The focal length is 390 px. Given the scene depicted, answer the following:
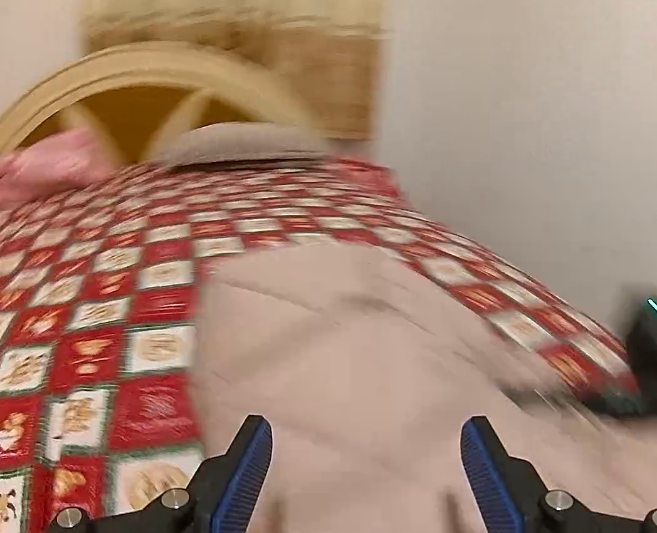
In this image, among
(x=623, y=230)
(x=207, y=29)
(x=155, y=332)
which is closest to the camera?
(x=155, y=332)

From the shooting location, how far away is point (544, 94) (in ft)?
4.322

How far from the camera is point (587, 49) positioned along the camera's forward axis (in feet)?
3.512

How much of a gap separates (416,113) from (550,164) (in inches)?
31.27

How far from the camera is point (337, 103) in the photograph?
1675mm

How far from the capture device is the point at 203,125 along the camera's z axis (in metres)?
1.473

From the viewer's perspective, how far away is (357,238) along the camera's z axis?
776mm

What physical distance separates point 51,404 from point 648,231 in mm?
1566

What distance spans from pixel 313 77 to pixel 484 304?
55.50 inches

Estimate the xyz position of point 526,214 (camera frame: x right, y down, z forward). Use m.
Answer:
(0.846, -0.247, 1.521)

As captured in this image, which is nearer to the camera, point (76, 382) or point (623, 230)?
point (76, 382)

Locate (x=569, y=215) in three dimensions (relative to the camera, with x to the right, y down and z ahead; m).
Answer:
(0.938, -0.233, 1.319)

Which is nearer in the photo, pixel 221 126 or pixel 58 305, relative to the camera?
pixel 58 305

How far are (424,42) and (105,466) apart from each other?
2.119 meters

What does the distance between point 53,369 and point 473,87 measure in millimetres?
1929

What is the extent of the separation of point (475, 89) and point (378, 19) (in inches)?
22.56

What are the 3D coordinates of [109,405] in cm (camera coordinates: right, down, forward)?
(-20.7, 12.0, 30.4)

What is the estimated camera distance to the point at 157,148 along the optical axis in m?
1.424

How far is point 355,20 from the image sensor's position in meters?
1.520

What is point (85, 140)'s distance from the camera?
1.191 metres

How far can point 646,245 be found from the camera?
1021 millimetres

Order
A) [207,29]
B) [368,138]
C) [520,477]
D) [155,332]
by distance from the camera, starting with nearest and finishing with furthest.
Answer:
1. [520,477]
2. [155,332]
3. [207,29]
4. [368,138]

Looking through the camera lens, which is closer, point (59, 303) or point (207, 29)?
point (59, 303)
